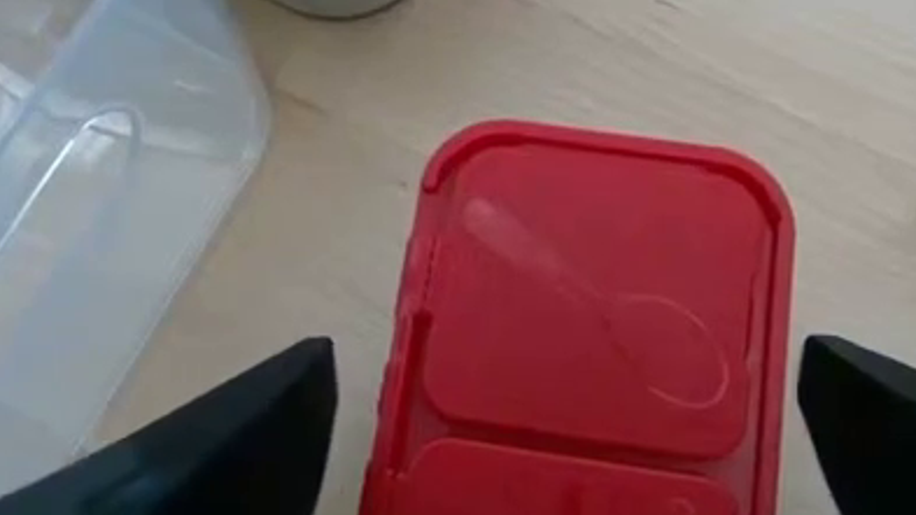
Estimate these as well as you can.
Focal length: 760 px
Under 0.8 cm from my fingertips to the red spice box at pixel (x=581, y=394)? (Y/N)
N.
